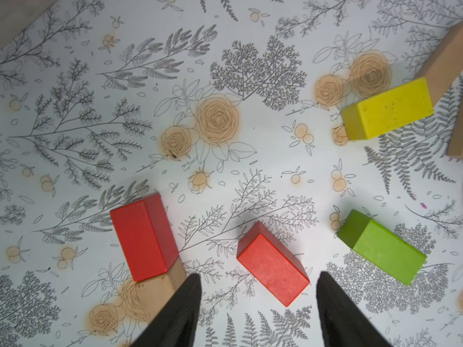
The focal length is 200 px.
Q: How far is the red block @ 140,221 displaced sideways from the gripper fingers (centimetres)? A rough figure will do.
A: It comes to 9 cm left.
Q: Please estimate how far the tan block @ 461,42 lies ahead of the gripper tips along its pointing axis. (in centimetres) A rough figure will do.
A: 14 cm forward.
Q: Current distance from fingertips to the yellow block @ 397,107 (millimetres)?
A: Looks like 161 mm.
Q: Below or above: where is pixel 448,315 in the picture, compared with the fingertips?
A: Pixel 448,315 appears below the fingertips in the picture.
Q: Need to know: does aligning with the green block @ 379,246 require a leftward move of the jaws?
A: no
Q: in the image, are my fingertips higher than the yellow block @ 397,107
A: No.
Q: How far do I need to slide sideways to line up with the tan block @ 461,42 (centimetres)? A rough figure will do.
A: I'd say 18 cm right.
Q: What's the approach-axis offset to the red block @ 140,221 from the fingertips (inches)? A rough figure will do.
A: 2 in more.
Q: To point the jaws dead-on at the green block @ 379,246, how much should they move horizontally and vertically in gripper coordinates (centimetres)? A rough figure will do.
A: It's 10 cm right and 4 cm down in the gripper's frame.
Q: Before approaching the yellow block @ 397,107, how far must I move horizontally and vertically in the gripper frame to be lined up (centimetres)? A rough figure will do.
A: Shift 11 cm right and 6 cm up.
